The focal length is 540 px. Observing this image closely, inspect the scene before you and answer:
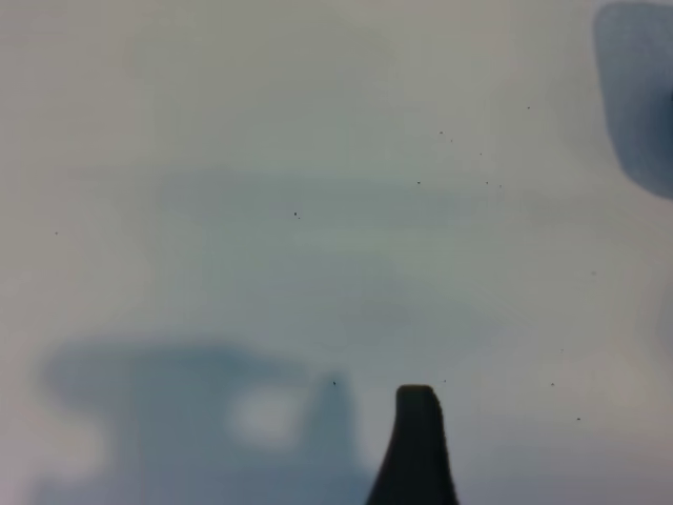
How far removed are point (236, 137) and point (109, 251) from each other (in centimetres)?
9.9

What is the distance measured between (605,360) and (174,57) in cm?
31.5

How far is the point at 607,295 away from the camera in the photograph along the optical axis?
31.2 cm

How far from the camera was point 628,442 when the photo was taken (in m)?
0.274

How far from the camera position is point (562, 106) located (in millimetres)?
378

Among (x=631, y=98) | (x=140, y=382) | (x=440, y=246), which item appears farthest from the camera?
(x=631, y=98)

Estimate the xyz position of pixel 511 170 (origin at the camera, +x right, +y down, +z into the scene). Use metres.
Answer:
(0.107, -0.043, 0.346)

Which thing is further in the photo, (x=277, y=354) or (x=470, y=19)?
(x=470, y=19)

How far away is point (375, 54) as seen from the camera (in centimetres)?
37.9

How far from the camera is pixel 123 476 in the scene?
0.244 meters

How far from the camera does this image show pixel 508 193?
1.106ft

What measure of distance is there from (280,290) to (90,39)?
20.9cm

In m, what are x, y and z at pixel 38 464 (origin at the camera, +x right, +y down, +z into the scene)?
(-0.135, 0.100, 0.242)

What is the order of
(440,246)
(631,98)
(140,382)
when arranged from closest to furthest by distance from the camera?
(140,382) → (440,246) → (631,98)

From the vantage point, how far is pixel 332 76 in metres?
0.363

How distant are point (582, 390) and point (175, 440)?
0.205 metres

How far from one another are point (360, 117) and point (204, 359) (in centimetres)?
17.8

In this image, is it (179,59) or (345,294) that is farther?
(179,59)

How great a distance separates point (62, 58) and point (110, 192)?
0.105 meters

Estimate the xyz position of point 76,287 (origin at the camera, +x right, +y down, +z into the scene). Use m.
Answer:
(-0.135, 0.025, 0.276)

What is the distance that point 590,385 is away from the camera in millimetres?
286

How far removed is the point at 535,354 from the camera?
0.291 m
